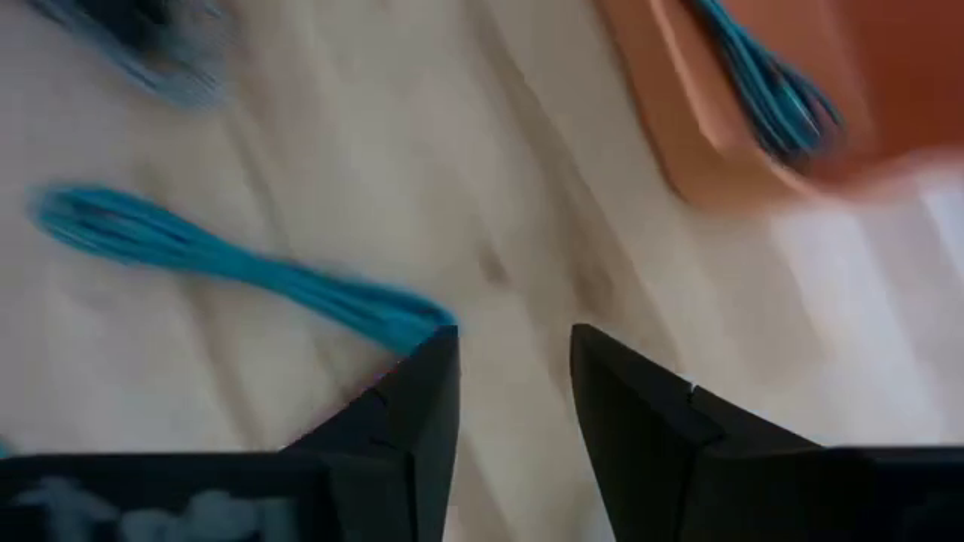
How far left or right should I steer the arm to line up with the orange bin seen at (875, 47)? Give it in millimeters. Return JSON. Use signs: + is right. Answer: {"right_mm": 176}
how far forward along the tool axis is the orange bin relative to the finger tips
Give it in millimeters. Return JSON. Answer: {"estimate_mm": 155}
